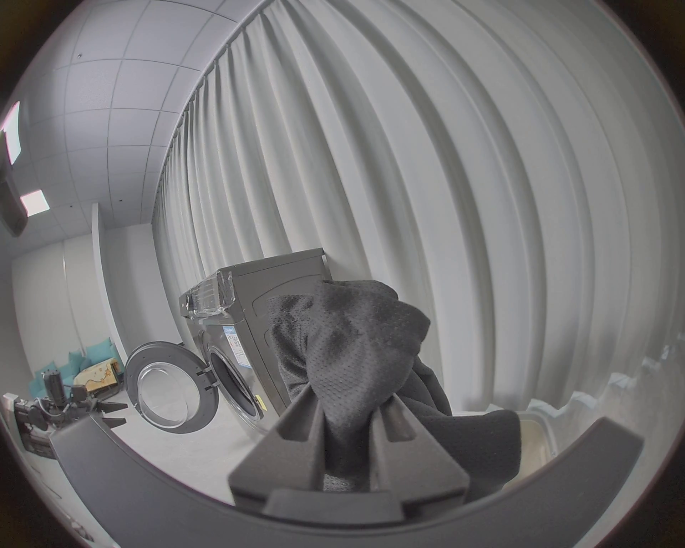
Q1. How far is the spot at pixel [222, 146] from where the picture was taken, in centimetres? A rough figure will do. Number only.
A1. 94

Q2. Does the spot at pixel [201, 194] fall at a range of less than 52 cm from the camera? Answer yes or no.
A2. No.

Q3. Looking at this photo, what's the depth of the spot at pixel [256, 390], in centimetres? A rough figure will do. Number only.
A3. 40

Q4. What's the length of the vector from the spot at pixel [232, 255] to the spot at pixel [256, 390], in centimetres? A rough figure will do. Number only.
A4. 98

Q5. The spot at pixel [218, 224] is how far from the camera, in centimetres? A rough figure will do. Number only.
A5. 108

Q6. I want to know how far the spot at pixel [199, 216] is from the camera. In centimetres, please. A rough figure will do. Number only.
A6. 125

